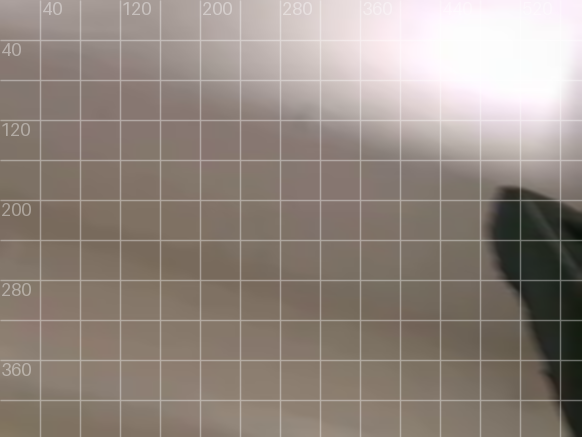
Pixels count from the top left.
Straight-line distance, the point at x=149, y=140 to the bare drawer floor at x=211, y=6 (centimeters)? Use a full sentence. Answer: The distance of the point at x=149, y=140 from the bare drawer floor at x=211, y=6 is about 5.5 cm.
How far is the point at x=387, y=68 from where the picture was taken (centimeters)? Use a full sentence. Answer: The distance between the lens and the point at x=387, y=68 is 31.6 cm.
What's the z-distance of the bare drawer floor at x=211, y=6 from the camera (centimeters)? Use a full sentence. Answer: Relative to the camera, the bare drawer floor at x=211, y=6 sits at a depth of 30.1 cm.
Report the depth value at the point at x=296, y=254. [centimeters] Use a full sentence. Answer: The photo places the point at x=296, y=254 at a depth of 33.3 cm.
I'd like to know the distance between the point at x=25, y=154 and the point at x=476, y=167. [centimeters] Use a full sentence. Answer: The 3D distance between the point at x=25, y=154 and the point at x=476, y=167 comes to 17.5 cm.
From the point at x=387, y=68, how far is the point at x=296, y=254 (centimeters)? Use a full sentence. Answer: The distance separating the point at x=387, y=68 and the point at x=296, y=254 is roughly 8.0 cm.
